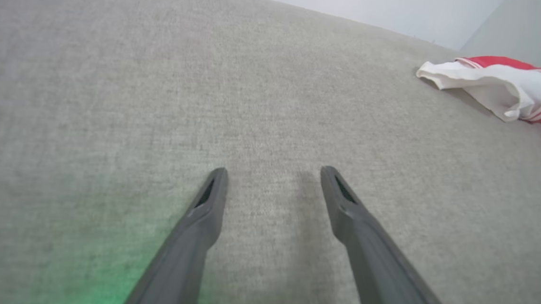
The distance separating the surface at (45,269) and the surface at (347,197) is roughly 103 mm.
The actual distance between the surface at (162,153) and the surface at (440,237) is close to 142 mm.
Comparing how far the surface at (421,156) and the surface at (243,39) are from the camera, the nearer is the surface at (421,156).
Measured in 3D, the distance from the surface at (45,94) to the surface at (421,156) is 207 mm.
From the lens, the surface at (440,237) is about 118 mm away.
